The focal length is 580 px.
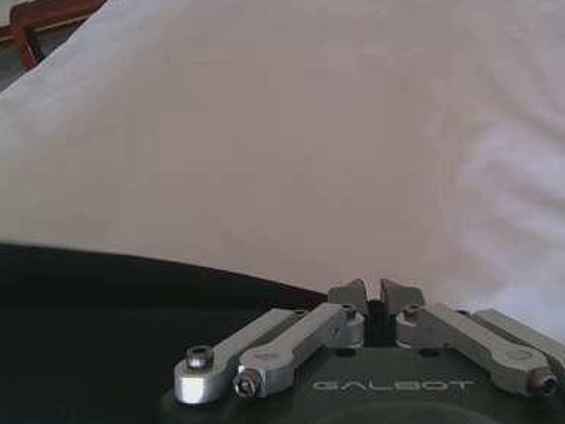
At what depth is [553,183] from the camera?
0.347 metres

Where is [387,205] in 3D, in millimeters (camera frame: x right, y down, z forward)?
(71, -5, 387)

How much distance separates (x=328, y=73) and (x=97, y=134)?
24.6cm

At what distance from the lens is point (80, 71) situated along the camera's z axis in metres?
0.813

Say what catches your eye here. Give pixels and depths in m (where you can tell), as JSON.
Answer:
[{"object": "black T-shirt", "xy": [27, 353]}, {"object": "white bed", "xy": [470, 70], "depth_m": 0.467}]

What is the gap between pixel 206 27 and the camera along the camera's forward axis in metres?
0.768

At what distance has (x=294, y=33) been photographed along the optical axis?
25.73 inches

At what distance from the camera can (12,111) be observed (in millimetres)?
777

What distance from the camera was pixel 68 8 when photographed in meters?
1.590

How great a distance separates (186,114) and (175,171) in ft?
0.319

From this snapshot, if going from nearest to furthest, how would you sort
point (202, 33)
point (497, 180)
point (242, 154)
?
point (497, 180)
point (242, 154)
point (202, 33)

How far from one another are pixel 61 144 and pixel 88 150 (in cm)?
5.0

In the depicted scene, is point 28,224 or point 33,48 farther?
point 33,48

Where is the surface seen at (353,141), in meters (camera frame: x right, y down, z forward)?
(0.056, -0.056, 0.450)

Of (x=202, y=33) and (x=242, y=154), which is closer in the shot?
(x=242, y=154)

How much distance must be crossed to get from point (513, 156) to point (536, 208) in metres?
0.051

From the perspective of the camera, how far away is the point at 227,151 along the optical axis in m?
0.501

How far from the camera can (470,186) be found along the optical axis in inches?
14.63
